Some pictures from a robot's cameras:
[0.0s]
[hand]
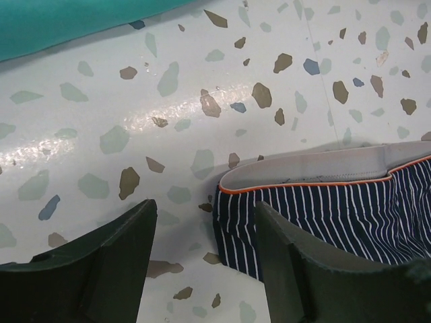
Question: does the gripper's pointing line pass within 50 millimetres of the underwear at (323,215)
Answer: No.

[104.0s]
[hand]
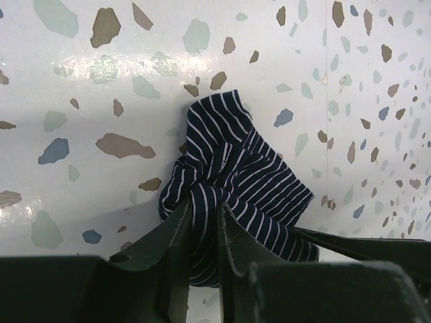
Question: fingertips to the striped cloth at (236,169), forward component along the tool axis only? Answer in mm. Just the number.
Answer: 25

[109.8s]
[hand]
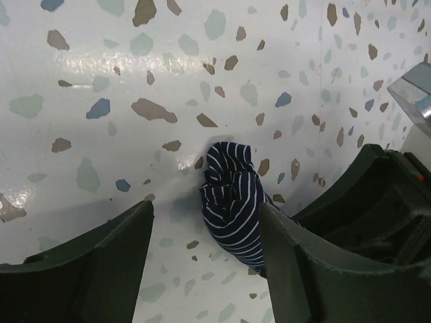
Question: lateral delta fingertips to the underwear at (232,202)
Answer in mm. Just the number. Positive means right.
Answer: 17

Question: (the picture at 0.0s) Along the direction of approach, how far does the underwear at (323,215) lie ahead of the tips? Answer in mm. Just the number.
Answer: 16

